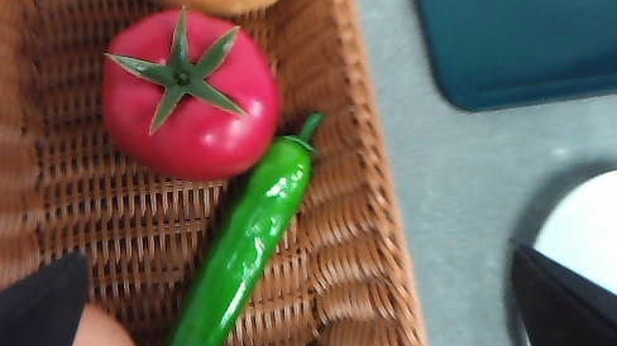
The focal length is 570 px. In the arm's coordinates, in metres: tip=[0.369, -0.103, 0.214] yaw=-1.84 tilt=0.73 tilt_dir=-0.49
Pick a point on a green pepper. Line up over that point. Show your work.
Green pepper: pixel (263, 211)
Going straight down, the gripper lands at: (240, 304)
Gap right in the picture ≈ 0.009 m
Gap up in the picture ≈ 0.043 m
Picture right, in the arm's axes = (cos(yaw), sin(yaw)) = (cos(-1.84), sin(-1.84)) = (-0.266, -0.964)
Picture up, in the arm's axes = (-sin(yaw), cos(yaw)) = (0.964, -0.266)
Move = gap right · picture right + gap up · picture up = 0.009 · (-0.266, -0.964) + 0.043 · (0.964, -0.266) = (0.039, -0.020) m
Target = tip + move = (0.369, -0.103) + (0.039, -0.020) = (0.408, -0.123) m
Distance to move = √(0.039² + (-0.020)²) = 0.044 m
Lined up before moving (within 0.02 m)? 0.044 ≥ 0.02, so no
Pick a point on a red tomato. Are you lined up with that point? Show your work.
Red tomato: pixel (205, 142)
Going straight down, the gripper lands at: (240, 304)
Gap right in the picture ≈ -0.021 m
Gap up in the picture ≈ 0.066 m
Picture right, in the arm's axes = (cos(yaw), sin(yaw)) = (cos(-1.84), sin(-1.84)) = (-0.266, -0.964)
Picture up, in the arm's axes = (-sin(yaw), cos(yaw)) = (0.964, -0.266)
Move = gap right · picture right + gap up · picture up = -0.021 · (-0.266, -0.964) + 0.066 · (0.964, -0.266) = (0.069, 0.003) m
Target = tip + move = (0.369, -0.103) + (0.069, 0.003) = (0.438, -0.100) m
Distance to move = √(0.069² + 0.003²) = 0.069 m
Lined up (within 0.02 m)? 0.069 ≥ 0.02, so no
